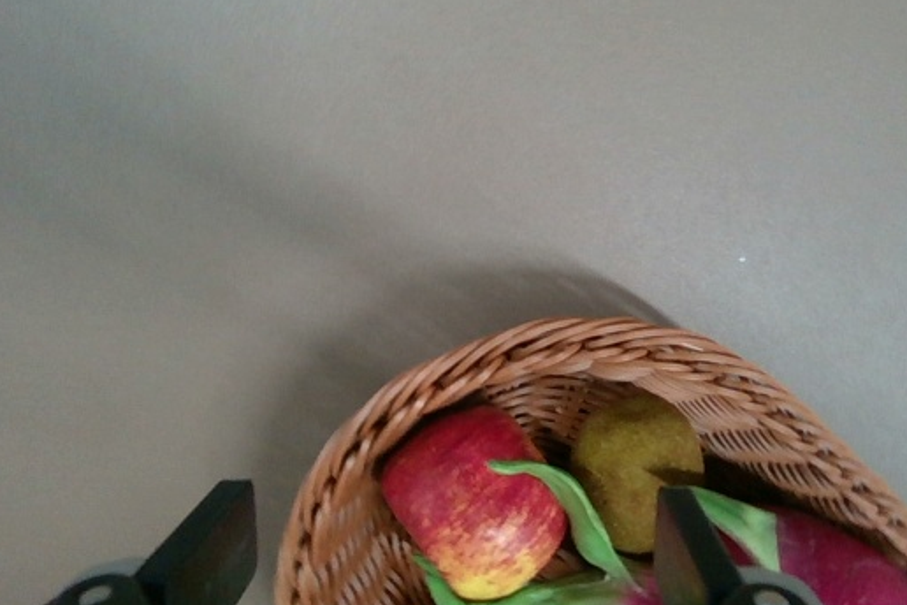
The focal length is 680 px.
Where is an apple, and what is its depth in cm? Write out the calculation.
Location: (473, 500)
Edges: (425, 428), (533, 576)
Apparent span = √((533 − 425)² + (576 − 428)²) = 183 px
Physical span ≈ 6.8 cm
Depth = focal length × physical span ÷ apparent span = 680 × 6.8 ÷ 183 = 25.3 cm
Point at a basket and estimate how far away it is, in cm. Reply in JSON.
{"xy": [345, 473], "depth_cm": 25.6}
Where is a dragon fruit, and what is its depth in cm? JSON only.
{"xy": [839, 567], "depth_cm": 26.0}
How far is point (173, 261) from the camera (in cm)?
30.4
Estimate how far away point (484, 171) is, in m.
0.306
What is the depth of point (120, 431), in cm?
31.6
